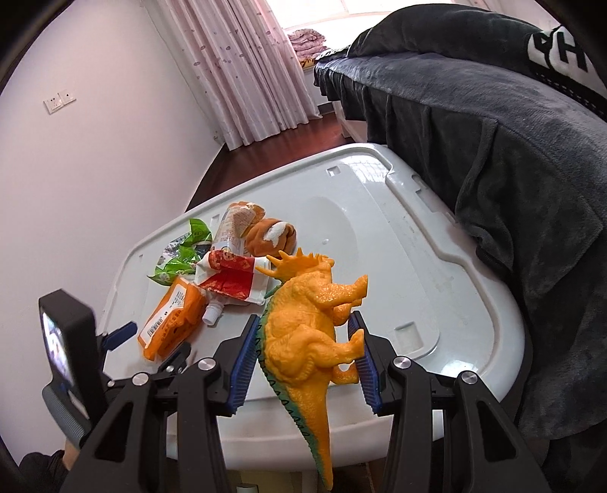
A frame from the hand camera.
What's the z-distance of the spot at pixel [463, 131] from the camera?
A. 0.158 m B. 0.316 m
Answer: A
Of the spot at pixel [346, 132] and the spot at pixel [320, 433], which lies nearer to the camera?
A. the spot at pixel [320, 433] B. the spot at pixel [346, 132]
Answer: A
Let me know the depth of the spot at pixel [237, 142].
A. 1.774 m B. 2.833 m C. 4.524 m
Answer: A
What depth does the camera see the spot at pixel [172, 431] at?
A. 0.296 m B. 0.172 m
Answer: B
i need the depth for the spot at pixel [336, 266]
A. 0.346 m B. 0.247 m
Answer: B
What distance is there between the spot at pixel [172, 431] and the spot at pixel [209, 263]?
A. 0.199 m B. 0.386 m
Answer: A
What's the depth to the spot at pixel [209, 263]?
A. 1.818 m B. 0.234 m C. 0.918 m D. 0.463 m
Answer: B
